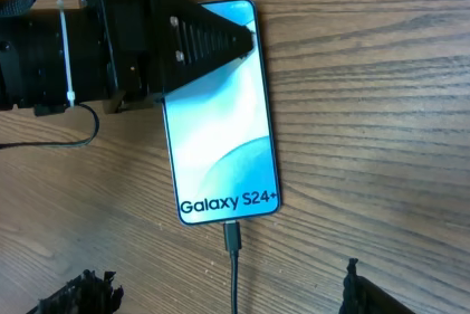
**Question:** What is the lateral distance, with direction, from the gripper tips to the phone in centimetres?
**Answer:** Left 1.1 cm

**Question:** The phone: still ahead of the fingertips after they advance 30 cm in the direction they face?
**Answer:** No

